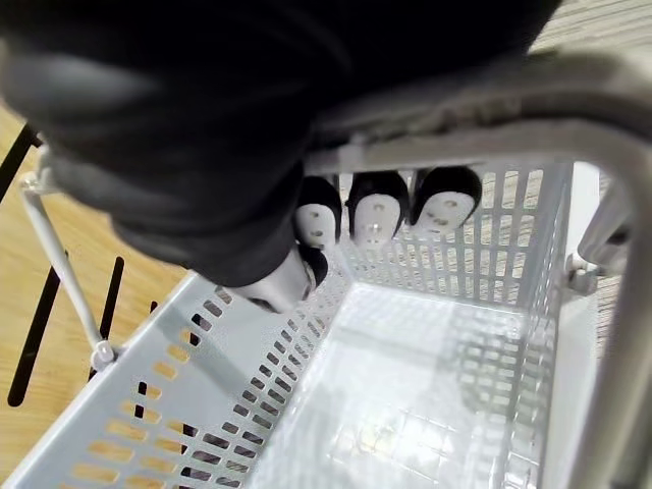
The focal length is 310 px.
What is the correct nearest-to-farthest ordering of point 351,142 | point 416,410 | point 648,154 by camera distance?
point 648,154 < point 351,142 < point 416,410

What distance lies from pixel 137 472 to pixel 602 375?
0.858ft

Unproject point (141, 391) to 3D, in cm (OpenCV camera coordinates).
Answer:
(-11.7, 8.9, 20.3)

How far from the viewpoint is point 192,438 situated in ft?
0.794

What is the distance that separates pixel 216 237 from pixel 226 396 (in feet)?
0.792

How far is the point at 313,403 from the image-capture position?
1.087ft

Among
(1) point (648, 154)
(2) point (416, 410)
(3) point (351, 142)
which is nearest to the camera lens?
(1) point (648, 154)

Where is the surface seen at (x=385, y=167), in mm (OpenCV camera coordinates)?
(14, -18, 63)

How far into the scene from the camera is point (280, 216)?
0.072 metres

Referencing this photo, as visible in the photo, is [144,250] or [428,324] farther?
[428,324]

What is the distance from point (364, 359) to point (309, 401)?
7.6 centimetres

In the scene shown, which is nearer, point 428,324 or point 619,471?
point 619,471

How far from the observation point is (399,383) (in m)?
0.312

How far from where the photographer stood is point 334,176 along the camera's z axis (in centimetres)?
8.9

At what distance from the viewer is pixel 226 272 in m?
0.078

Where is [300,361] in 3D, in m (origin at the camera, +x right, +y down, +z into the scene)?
(-0.020, 0.116, 0.340)

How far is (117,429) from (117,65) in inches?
8.84

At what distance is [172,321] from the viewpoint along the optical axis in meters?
0.216

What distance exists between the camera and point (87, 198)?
0.192ft

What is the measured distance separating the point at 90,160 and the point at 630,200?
82 millimetres

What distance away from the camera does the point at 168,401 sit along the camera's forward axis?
0.221 meters

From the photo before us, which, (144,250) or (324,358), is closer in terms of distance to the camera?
(144,250)
